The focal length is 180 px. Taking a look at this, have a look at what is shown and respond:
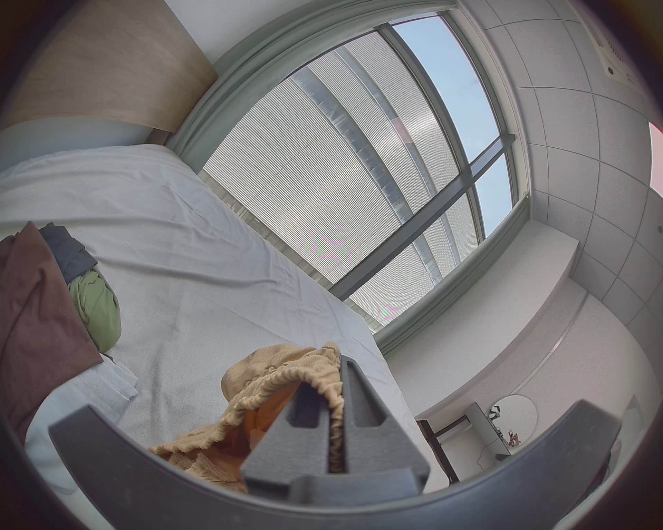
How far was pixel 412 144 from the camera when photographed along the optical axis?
1.149 m

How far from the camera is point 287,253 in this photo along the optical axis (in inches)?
51.32

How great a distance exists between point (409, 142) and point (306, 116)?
78.3cm

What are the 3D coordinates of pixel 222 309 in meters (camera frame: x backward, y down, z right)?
(-0.430, 0.119, -0.292)

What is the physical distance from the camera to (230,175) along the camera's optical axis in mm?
942

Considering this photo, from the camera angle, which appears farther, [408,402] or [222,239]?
[408,402]

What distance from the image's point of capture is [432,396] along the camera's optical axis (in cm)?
139.3

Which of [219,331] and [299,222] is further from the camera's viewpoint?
[299,222]

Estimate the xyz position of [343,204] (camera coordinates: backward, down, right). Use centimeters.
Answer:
(-125.2, -43.7, 9.2)

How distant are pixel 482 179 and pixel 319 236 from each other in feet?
5.821

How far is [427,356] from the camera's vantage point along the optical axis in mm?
1671

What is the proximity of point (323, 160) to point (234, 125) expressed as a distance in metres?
0.576

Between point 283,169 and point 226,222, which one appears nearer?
point 226,222

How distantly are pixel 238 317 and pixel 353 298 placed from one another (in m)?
1.209

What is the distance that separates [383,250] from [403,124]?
3.309ft

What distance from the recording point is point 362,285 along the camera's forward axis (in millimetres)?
1527

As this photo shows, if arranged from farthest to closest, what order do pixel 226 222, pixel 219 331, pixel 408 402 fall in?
1. pixel 408 402
2. pixel 226 222
3. pixel 219 331

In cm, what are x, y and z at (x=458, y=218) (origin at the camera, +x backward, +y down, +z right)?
(-152.6, -46.4, 127.0)

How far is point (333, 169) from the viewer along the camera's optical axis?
1.114 meters

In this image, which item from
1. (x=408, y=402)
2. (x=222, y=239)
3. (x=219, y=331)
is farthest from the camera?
(x=408, y=402)

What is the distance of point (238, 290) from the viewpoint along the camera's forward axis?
1.757 ft

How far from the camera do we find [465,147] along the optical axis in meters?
1.241

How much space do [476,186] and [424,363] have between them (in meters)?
1.906
